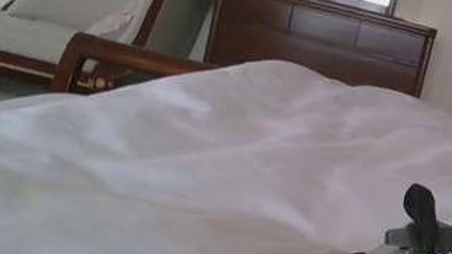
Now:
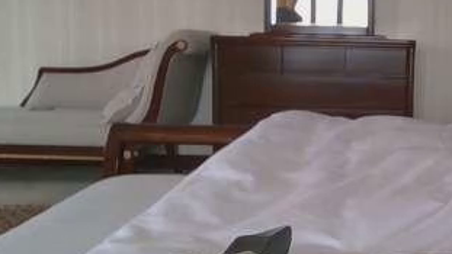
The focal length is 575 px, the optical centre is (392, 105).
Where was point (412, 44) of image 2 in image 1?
[431, 32]
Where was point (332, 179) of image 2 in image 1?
[318, 138]
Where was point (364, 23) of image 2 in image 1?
[385, 4]
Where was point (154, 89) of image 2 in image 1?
[145, 18]
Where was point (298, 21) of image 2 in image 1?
out of view
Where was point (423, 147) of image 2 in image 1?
[440, 130]
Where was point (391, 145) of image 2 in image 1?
[400, 120]
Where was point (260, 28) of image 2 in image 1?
out of view
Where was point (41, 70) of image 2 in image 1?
out of view
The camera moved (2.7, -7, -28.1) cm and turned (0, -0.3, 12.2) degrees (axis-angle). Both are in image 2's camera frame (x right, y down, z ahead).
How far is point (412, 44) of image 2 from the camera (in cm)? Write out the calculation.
Match in image 1: (431, 32)
Lens distortion: small
Without the rotation = (431, 32) rotated by (0, 0.3, -12.2) degrees = (418, 25)
Parallax in y = 25 - 44 = -19 px
Pixels from centre = 25 - 105 = -80 px
Depth = (focal length * move down - pixels from centre * move ahead) / parallax = (575 * (-7) - (-80) * (-28.1)) / (-19) = (-4025 - 2248) / (-19) = -6273 / (-19) = 330.2 cm
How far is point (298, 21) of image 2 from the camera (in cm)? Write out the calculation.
Match in image 1: out of view, so can't triangulate
Depth by eye ~ 371.4 cm
